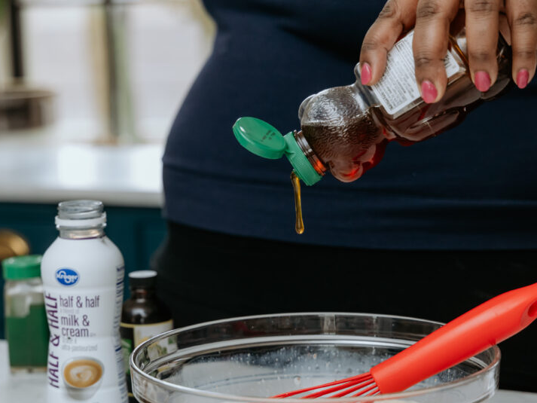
1. Estimate how far from the lens the white canister is.
107.1 centimetres
2. Assess if the green spice jar is at a larger distance from the camera than the green lid at pixel (x=274, y=146). True or false?
True
3. what depth is the small dark glass bottle at pixel (x=141, y=318) at
113.3 centimetres
4. The green spice jar at pixel (x=25, y=312) to the small dark glass bottle at pixel (x=141, y=318), how far?
18.3 centimetres
5. Looking at this photo, what's the depth of pixel (x=425, y=72)?
97.5 centimetres
6. Out of pixel (x=408, y=190) and pixel (x=461, y=393), which is closer in?
Pixel (x=461, y=393)
7. Kindly provide the distance between the green lid at pixel (x=274, y=146) and the white canister at pixel (x=85, y=329).
19.9 centimetres
8. Say whether pixel (x=32, y=307) is located less than 200 centimetres from the camera that shot this. True or false?
True
